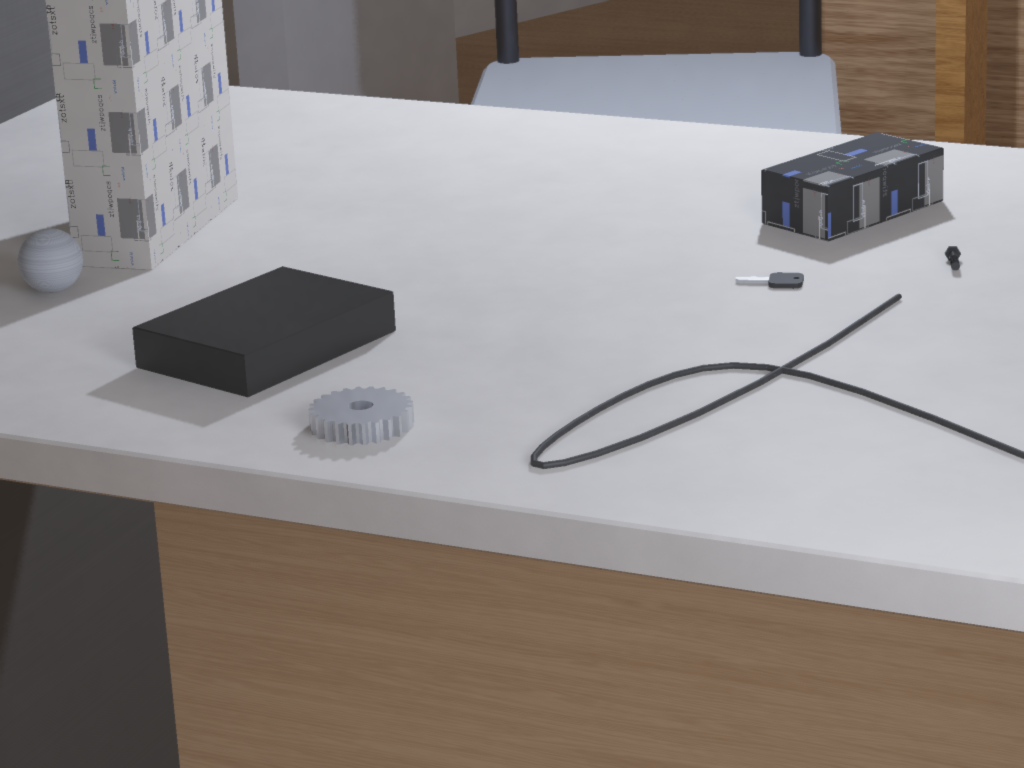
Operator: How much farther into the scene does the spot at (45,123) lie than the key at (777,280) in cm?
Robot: 45 cm
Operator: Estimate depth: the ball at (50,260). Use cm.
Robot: 183 cm
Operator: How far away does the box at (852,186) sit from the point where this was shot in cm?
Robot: 189 cm
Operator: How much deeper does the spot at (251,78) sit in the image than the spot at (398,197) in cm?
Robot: 209 cm
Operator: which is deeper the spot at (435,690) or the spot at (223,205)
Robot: The spot at (435,690)
